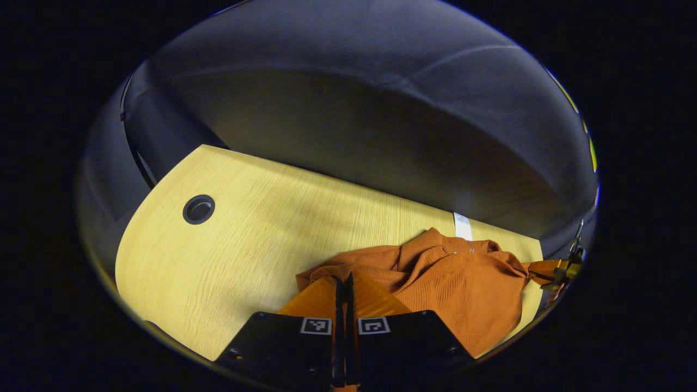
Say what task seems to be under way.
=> The gripper seems to be handling a piece of rust-orange fabric, perhaps to fold or straighten it.
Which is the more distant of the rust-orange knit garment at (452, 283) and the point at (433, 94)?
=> rust-orange knit garment at (452, 283)
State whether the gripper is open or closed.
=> Closed or nearly closed
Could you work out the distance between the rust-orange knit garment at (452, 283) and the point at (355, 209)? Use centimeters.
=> 18.8
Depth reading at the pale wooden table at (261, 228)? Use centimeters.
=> 21.1
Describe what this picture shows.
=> A wide-angle view from a gripper shows a crumpled rust-orange cloth item on a pale wooden table with a round black-rimmed hole, against a dark grey backdrop.
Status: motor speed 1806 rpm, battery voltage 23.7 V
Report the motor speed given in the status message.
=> The motor speed is 1806 rpm.
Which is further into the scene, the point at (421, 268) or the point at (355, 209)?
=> point at (355, 209)
